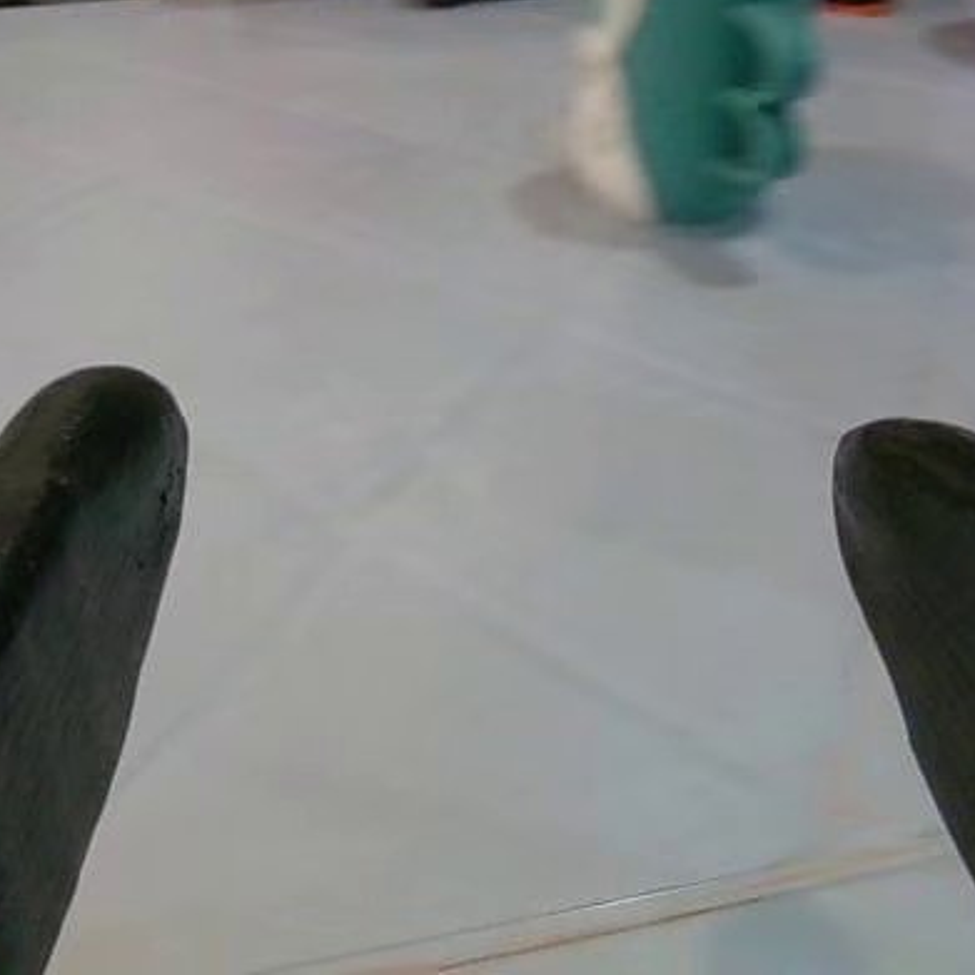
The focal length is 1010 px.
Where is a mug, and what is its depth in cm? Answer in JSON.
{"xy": [696, 33], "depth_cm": 30.8}
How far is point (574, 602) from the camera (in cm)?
22.0
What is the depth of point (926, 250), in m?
0.352
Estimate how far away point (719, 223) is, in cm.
36.8
